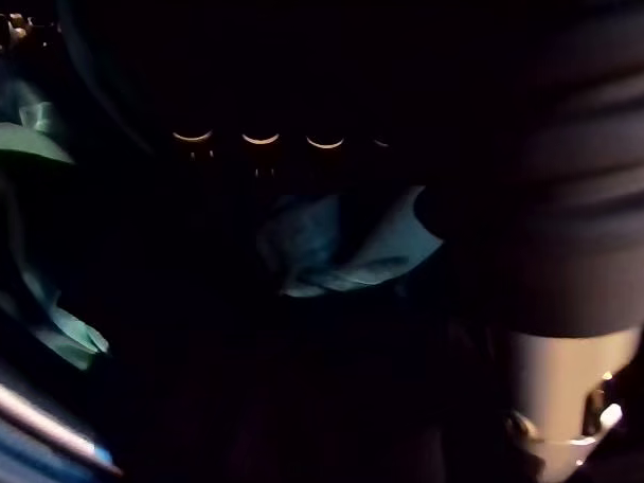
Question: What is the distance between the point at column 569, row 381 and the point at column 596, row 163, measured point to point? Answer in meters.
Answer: 0.043m

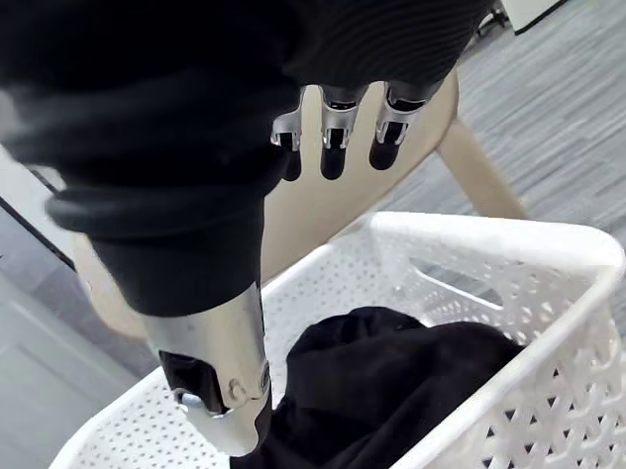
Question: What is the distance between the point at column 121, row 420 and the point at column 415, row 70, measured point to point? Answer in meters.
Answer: 0.331m

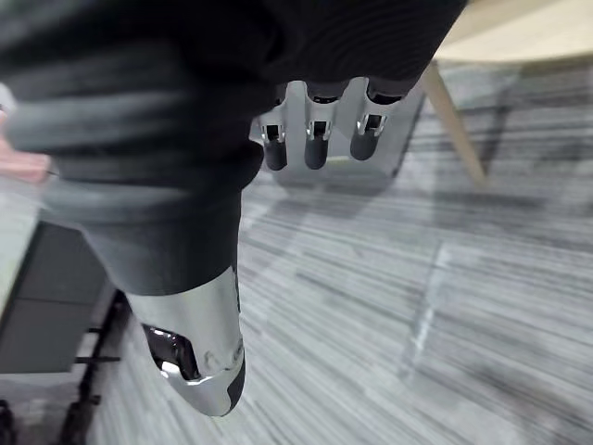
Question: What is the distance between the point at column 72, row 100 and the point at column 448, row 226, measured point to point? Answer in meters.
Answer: 0.771m

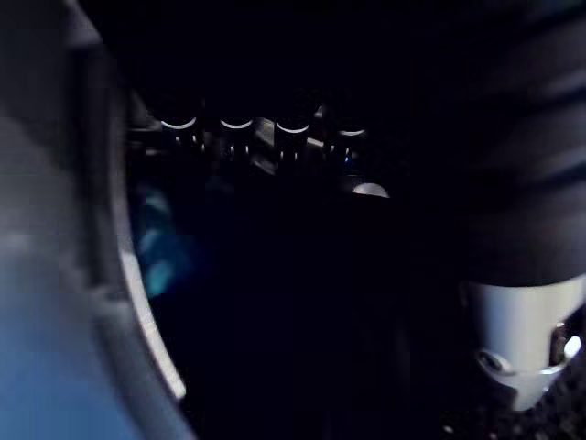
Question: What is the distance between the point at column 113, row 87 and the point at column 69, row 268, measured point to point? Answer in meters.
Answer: 0.047m

